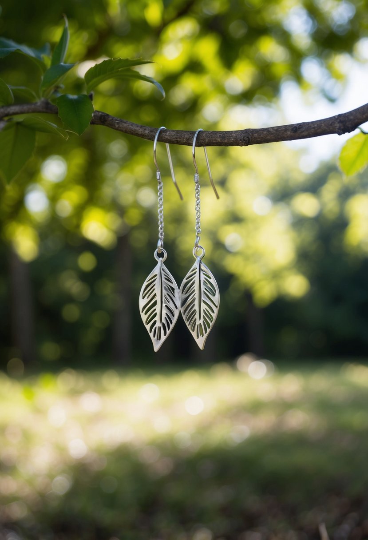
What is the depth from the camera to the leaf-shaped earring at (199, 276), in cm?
27.7
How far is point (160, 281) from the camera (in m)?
0.28
